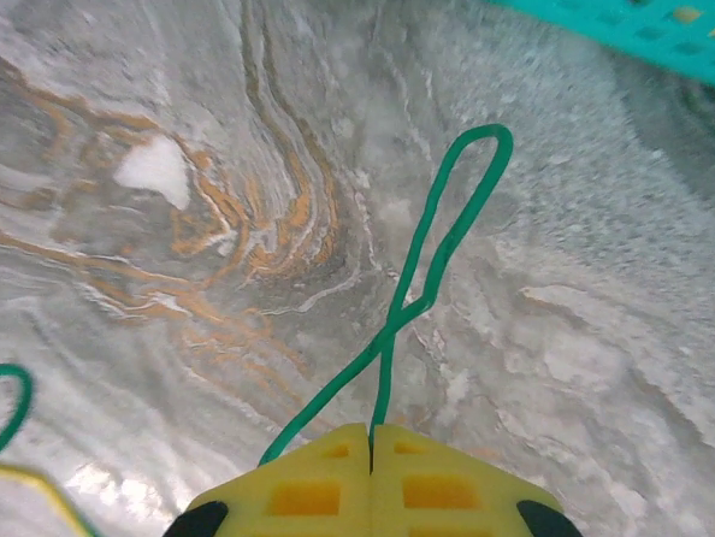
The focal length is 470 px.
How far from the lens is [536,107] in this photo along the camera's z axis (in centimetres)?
13.5

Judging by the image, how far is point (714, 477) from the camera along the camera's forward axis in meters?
0.133

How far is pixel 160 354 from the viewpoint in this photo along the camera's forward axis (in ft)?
0.431

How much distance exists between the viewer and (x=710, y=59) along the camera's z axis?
115 millimetres

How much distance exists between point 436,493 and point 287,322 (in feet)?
0.233

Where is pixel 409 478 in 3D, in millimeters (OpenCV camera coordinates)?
(8, 32, 71)

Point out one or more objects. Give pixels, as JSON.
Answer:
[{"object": "green cable", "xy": [444, 237]}]

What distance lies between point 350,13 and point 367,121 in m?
0.032

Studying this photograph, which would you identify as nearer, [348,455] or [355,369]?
[348,455]

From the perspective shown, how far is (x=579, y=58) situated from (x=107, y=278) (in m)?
0.149

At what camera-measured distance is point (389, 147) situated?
134 mm

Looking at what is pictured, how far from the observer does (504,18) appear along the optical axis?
136 mm

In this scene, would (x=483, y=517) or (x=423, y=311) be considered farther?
(x=423, y=311)

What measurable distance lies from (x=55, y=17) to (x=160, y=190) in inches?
2.26

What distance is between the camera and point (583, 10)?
113 millimetres

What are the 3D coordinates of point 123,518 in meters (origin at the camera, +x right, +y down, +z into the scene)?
(-0.065, 0.069, 0.130)

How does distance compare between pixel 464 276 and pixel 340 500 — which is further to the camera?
pixel 464 276

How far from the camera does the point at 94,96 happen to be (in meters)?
0.133
